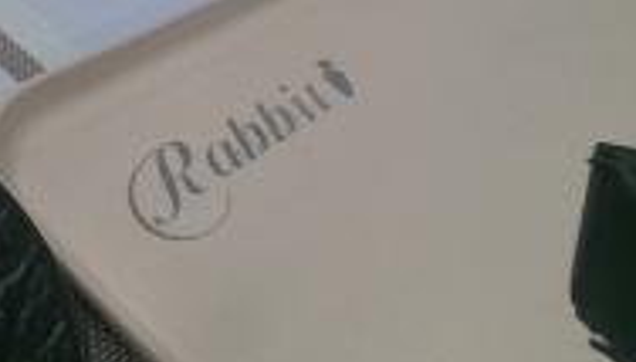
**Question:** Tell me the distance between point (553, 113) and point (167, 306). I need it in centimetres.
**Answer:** 16.3 cm

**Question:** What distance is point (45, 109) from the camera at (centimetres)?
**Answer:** 20.6 cm

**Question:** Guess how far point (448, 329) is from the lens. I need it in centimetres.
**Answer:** 19.7 cm

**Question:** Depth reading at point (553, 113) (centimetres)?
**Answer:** 27.6 cm

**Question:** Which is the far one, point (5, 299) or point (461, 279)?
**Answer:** point (461, 279)

